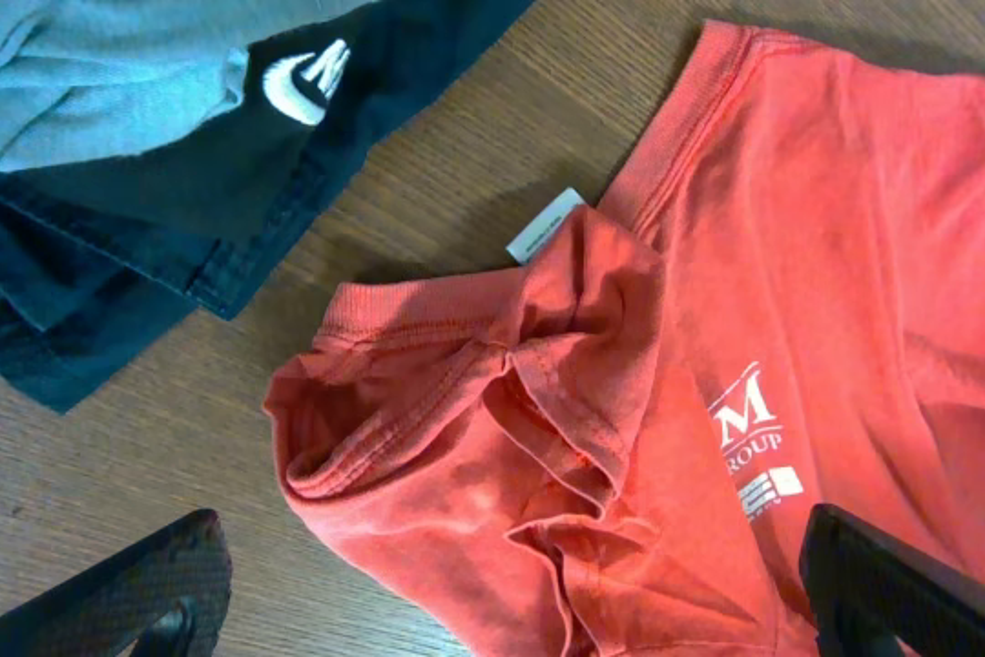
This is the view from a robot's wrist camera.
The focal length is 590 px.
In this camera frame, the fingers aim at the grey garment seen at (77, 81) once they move up.
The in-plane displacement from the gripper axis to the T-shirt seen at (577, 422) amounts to 19 mm to the right and 36 mm down.
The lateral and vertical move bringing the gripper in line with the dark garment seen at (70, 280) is 118 mm to the left and 15 mm up.
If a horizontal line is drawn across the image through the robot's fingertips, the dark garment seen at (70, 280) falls above it.
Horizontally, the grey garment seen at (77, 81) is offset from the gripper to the left.
